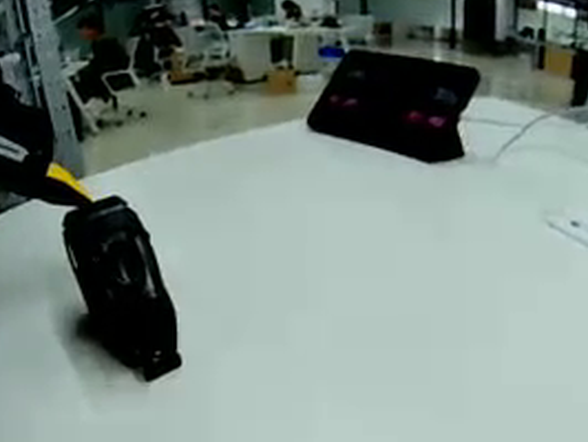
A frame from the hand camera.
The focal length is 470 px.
**Which is farther away in this picture, the point at <255, 244> or the tape measure at <124, 281>?**
The point at <255, 244>.

**Give me the direct distance from the point at <500, 398> to the tape measure at <124, 281>.**
8.4 inches.

**Straight-line distance, the point at <518, 9> to the point at <215, 186>?**
235.9 inches.

**Tell which is farther away: the point at <69, 405> or the point at <456, 246>.**
The point at <456, 246>.

**If you stretched a string from the point at <456, 246> straight to the point at <531, 14>, how long would it be?**
235.1 inches.

**So how far away from us is the point at <500, 398> in this picture?**
8.4 inches.

**Between the point at <69, 405> and the point at <255, 244>, how far is it?**
7.5 inches.

**Tell me how far into the scene the point at <518, 9> sits, measured from the camera.**
196.5 inches.

